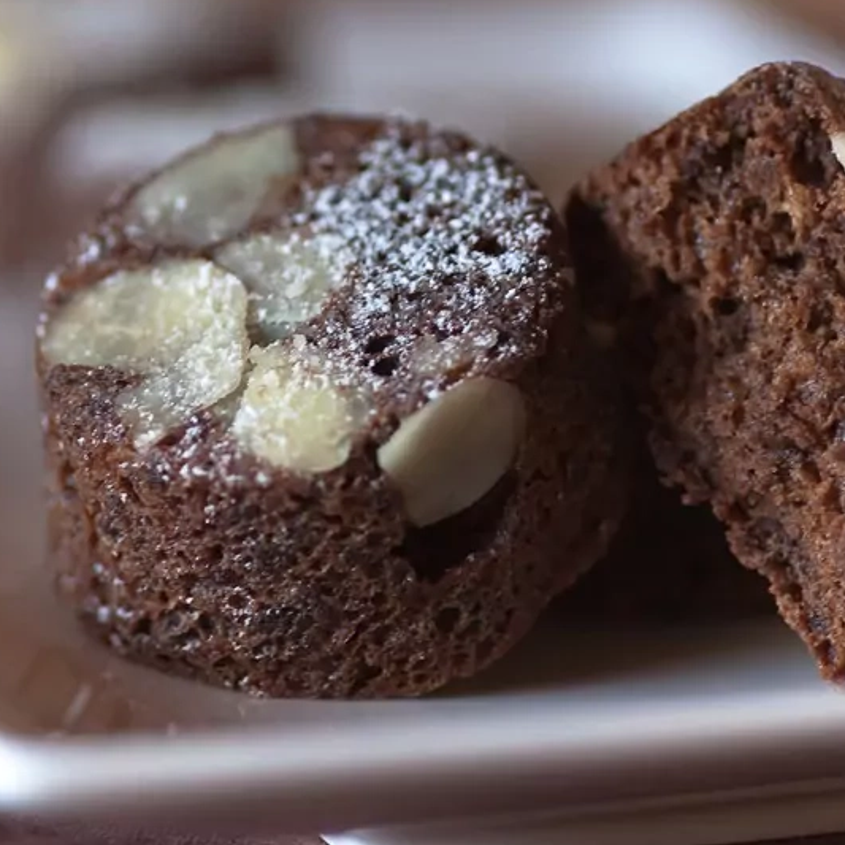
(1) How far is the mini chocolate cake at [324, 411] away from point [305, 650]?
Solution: 2.0 cm
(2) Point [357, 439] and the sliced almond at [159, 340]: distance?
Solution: 2.4 cm
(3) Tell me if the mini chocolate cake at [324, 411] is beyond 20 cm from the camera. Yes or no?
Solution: no
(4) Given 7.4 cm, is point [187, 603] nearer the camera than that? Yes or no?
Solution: no
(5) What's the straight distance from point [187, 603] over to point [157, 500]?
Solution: 1.0 cm
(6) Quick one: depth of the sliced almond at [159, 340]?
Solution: 16.8 cm
